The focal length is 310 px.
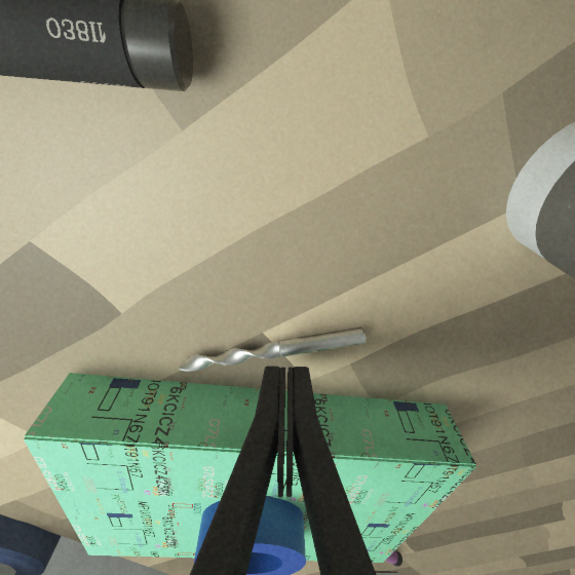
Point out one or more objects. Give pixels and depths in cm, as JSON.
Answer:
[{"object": "book", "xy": [188, 446], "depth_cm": 12.8}]

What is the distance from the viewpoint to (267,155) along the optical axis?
9.6cm

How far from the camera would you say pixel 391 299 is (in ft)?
0.419

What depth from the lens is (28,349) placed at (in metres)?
0.139

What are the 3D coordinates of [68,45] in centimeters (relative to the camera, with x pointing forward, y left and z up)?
(6.6, 4.7, 5.2)

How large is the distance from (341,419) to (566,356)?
11.3 centimetres

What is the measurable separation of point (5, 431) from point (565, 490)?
0.378 m

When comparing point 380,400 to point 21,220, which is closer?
point 21,220

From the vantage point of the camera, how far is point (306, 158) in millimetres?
96

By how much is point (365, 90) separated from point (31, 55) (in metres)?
0.080

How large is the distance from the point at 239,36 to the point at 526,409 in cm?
21.8

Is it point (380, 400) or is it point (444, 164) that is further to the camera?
point (380, 400)

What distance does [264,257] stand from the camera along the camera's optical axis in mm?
115

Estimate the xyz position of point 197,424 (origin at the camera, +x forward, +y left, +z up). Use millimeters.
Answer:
(136, 40, -61)

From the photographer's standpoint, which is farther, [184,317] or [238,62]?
[184,317]

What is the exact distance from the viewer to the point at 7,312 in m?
0.127

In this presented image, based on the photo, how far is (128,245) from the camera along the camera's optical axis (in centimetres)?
11.2

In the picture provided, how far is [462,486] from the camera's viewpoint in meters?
0.223
